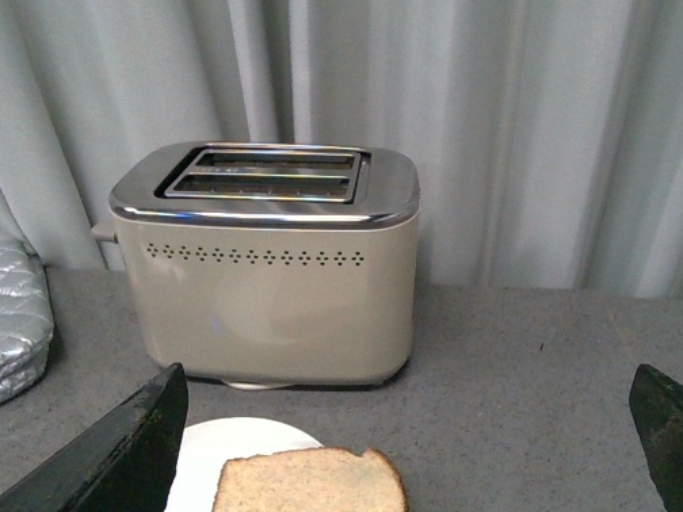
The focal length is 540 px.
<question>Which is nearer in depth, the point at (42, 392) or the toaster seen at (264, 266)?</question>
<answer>The toaster seen at (264, 266)</answer>
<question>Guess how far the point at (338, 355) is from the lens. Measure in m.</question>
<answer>0.461 meters</answer>
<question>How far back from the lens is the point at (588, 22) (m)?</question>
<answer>0.491 meters</answer>
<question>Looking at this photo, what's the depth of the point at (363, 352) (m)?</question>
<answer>0.460 meters</answer>
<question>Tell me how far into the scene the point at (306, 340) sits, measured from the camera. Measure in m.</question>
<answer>0.455 meters</answer>
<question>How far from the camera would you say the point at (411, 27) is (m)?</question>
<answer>0.538 meters</answer>
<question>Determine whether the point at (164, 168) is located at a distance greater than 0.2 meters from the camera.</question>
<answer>Yep</answer>
